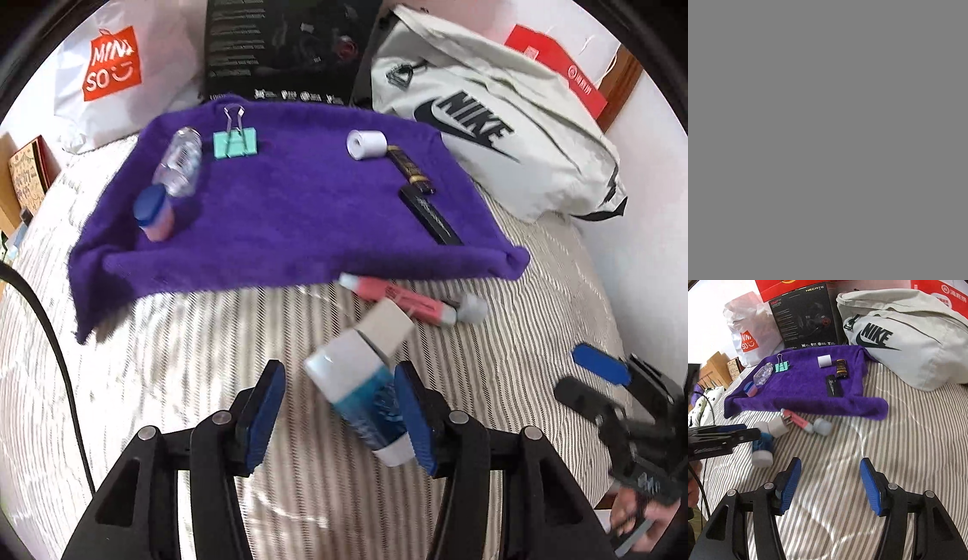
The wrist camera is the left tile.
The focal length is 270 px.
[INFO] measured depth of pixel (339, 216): 208 mm
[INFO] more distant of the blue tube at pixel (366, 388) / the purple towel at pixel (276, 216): the purple towel
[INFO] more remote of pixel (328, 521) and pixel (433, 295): pixel (433, 295)
